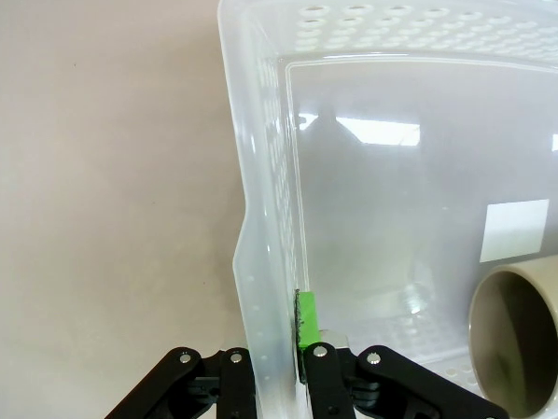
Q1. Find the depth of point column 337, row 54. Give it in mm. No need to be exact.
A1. 143 mm

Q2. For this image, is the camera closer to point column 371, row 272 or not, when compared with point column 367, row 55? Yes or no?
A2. no

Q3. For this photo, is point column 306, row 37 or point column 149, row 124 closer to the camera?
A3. point column 306, row 37

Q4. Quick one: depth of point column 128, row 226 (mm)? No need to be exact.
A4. 178 mm

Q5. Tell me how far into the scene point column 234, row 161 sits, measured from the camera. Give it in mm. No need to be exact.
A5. 163 mm

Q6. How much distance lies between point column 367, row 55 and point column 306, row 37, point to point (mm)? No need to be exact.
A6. 39 mm

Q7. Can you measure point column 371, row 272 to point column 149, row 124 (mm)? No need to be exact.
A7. 142 mm

